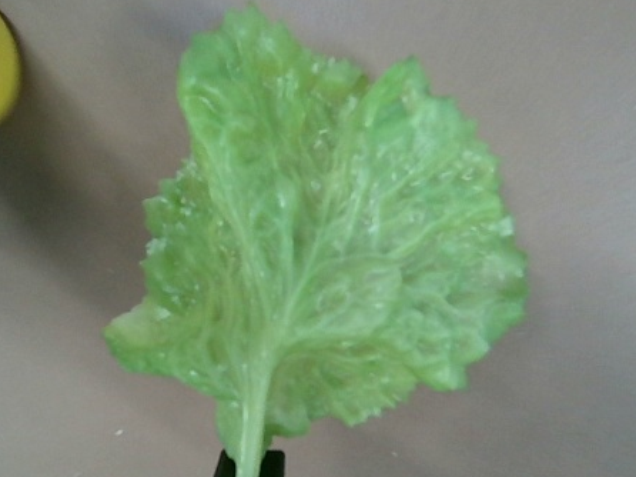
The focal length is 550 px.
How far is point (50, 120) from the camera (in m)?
0.194
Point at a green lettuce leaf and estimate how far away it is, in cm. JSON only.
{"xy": [334, 263], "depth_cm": 14.3}
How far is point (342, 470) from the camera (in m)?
0.218
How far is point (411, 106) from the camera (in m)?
0.145
